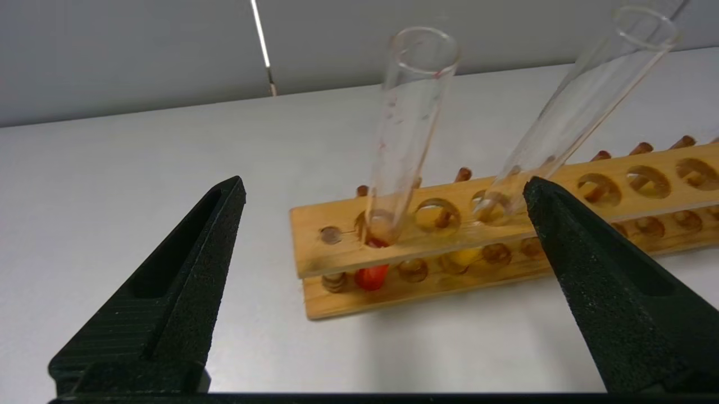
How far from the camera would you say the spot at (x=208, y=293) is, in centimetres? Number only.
9.3

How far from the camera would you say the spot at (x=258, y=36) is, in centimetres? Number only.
31.4

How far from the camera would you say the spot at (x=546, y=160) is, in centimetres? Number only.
13.8

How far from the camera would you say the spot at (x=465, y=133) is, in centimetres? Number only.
33.0

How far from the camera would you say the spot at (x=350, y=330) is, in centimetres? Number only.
23.5

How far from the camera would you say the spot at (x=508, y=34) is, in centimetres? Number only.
35.2

